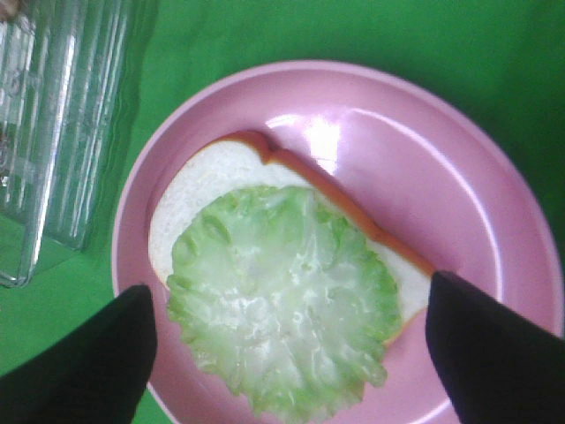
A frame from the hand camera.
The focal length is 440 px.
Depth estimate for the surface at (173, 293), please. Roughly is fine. About 0.23 metres.
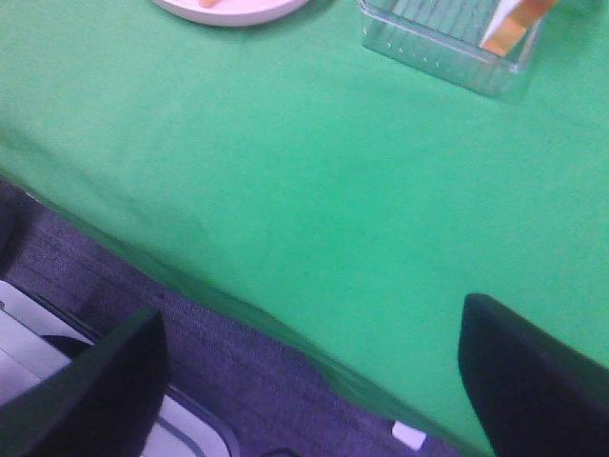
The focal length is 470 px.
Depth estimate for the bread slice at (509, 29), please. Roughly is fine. About 0.37 metres.
